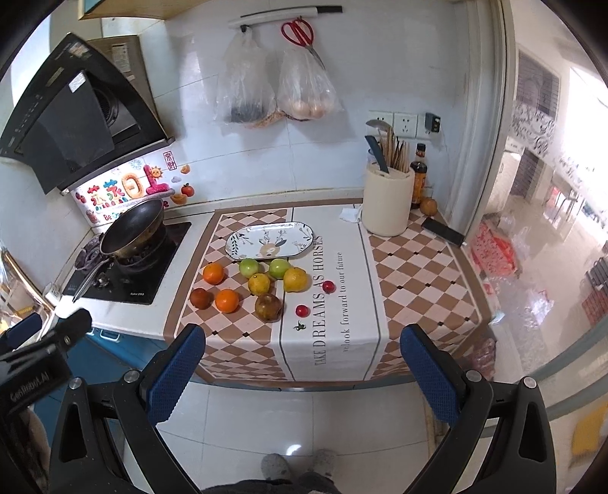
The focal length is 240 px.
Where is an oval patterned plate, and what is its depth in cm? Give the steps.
Pixel: (270, 240)
Edge pixels: (225, 246), (314, 237)
Span in pixels = √((314 - 225)² + (246 - 237)²) = 89 px
True span ≈ 28.1 cm
Depth = focal length · true span / span in pixels = 240 · 28.1 / 89 = 75.8 cm
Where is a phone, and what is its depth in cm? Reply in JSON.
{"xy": [443, 232], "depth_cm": 68.0}
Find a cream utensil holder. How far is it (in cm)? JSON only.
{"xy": [387, 203], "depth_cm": 62.3}
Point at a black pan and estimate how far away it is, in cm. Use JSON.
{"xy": [131, 228], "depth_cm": 76.9}
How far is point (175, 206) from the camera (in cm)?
91.1
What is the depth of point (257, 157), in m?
0.762
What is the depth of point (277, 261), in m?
0.613
